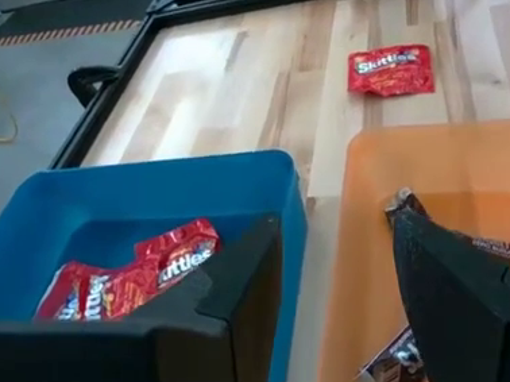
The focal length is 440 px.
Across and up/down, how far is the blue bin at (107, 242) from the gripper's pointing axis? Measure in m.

The gripper should go 0.19 m left and 0.16 m down.

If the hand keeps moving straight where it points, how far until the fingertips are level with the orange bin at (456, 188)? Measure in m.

0.21 m ahead.

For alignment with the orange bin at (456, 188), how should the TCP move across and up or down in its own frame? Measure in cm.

You'd move 11 cm right and 8 cm down.

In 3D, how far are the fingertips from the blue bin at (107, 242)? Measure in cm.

It's 35 cm.

